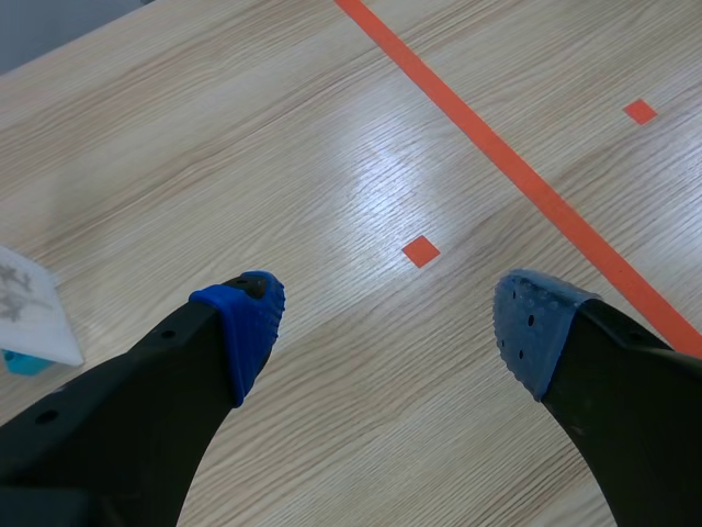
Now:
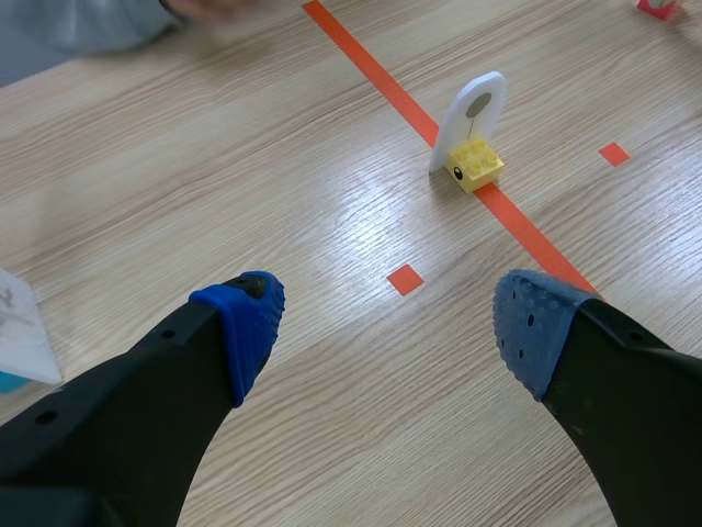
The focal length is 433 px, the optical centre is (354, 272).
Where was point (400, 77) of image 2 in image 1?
[411, 40]
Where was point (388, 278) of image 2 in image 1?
[403, 250]
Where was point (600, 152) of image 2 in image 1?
[624, 110]
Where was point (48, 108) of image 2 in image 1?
[55, 91]
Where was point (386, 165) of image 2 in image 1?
[398, 134]
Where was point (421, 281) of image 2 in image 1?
[437, 252]
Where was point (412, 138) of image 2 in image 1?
[425, 105]
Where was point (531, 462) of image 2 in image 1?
[554, 433]
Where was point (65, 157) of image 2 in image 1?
[74, 140]
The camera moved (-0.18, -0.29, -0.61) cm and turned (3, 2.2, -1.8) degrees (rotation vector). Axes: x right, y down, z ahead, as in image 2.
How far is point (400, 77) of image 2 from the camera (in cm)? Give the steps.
Match in image 1: (411, 40)
Lens distortion: small
Corrected for the turn = (411, 40) rotated by (-3, -2.2, 1.8) degrees = (400, 71)
Disparity in y = 71 − 77 = -6 px, too small to triangulate
Depth ≈ 39.5 cm
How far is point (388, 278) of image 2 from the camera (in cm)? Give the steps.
Match in image 1: (403, 250)
Lens distortion: small
Corrected for the turn = (403, 250) rotated by (-3, -2.2, 1.8) degrees = (386, 274)
Disparity in y = 274 − 278 = -4 px, too small to triangulate
Depth ≈ 31.7 cm
